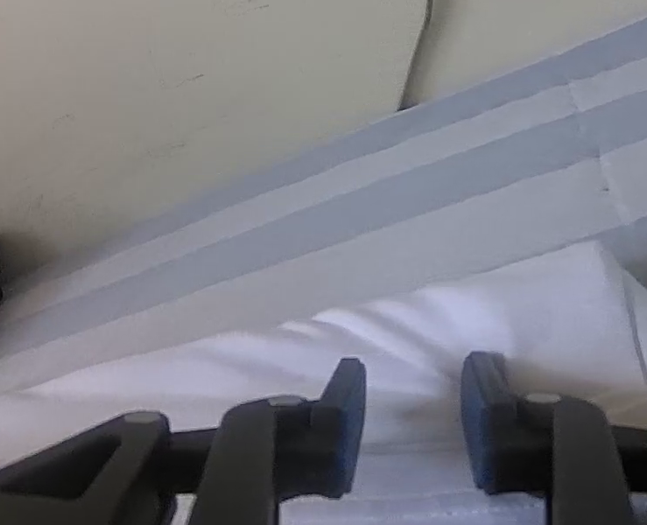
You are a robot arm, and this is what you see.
**Question:** Estimate depth: pixel column 522, row 457.
A. 811 millimetres
B. 391 millimetres
C. 91 millimetres
D. 189 millimetres
**Answer:** C

**Question:** Measured from the camera, is pixel column 112, row 513 farther than pixel column 312, row 416?
A. Yes
B. No
**Answer:** B

**Question:** 200 millimetres — is pixel column 28, row 508 closer than that to the camera?
A. Yes
B. No
**Answer:** A

